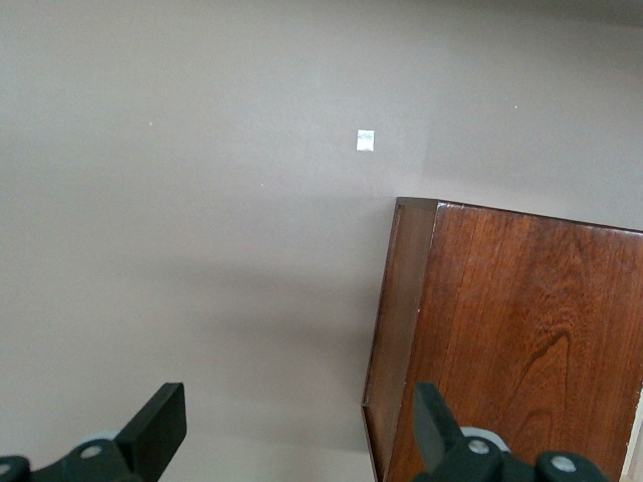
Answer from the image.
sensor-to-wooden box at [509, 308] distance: 15.6 in
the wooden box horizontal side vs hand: Right
